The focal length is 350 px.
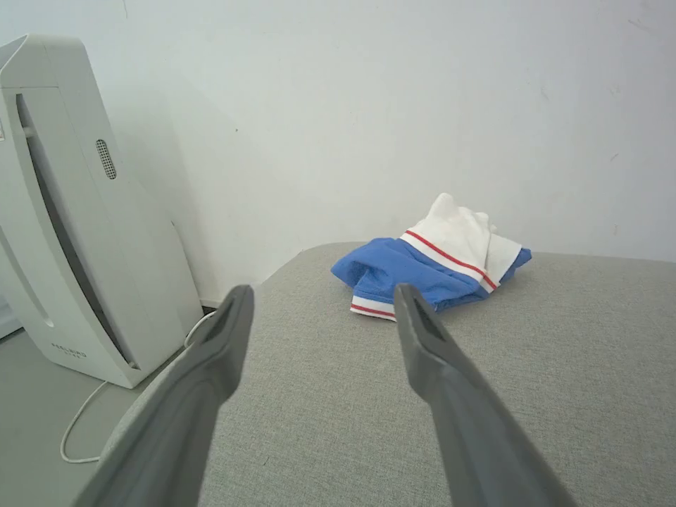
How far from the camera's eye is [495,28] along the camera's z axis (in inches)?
22.34

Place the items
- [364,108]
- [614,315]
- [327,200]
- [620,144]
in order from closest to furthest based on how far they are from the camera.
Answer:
[614,315], [620,144], [364,108], [327,200]

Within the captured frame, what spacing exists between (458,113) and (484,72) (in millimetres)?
79

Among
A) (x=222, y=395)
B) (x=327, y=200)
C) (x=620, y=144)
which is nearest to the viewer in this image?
(x=222, y=395)

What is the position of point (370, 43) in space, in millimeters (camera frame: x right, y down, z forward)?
(61, -403, 653)

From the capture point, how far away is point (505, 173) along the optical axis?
65.9 centimetres

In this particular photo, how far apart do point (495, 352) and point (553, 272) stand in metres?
0.191

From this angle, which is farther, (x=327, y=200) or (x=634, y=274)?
(x=327, y=200)

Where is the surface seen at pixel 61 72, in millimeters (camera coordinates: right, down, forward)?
(-534, -351, 638)

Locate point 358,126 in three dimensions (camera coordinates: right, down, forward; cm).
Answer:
(4.1, -26.8, 73.0)

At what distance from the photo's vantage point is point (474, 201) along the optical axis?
702 mm

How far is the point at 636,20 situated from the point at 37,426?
1451mm

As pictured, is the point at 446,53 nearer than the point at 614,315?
No

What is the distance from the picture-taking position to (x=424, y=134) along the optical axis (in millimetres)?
686

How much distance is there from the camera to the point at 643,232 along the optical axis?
1.995ft

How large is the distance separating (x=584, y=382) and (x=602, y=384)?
1.3 cm

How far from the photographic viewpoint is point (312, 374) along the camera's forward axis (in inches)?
13.35

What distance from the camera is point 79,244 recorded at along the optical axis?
0.722 meters

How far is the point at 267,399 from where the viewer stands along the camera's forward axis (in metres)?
0.325

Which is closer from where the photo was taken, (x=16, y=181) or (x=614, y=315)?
(x=614, y=315)

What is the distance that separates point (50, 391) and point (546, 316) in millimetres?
1193

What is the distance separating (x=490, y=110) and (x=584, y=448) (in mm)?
561

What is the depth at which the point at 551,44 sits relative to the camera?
0.547 metres
